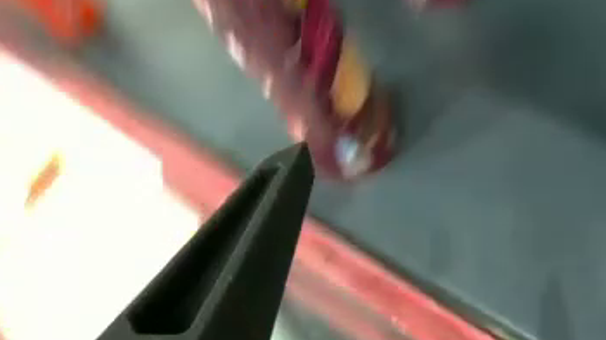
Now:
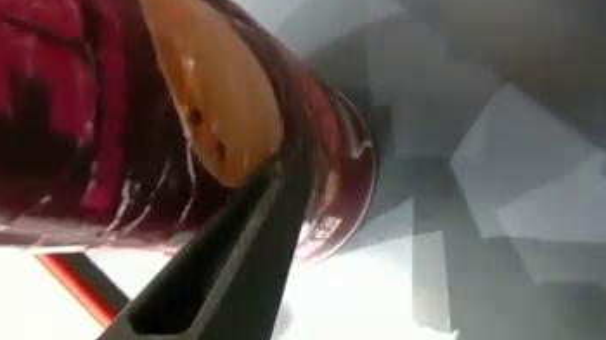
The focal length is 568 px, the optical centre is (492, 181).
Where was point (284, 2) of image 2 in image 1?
hidden
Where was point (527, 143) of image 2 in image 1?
[459, 92]
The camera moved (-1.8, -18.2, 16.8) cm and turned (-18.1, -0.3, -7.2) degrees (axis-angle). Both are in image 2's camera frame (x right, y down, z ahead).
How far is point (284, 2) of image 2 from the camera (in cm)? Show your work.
Match in image 1: hidden, so can't triangulate
Estimated depth ≈ 23.4 cm
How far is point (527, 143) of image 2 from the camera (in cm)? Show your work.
Match in image 1: (459, 92)
Lens distortion: small
Corrected for the turn = (459, 92) rotated by (18.1, 0.3, 7.2) degrees = (483, -112)
Parallax in y = -112 - 143 = -255 px
Pixels from centre = -112 - 181 = -293 px
Depth = (focal length * move down - pixels from centre * move ahead) / parallax = (568 * (-18.2) - (-293) * 16.8) / (-255) = (-10337.6 - (-4922.4)) / (-255) = -5415.2 / (-255) = 21.2 cm
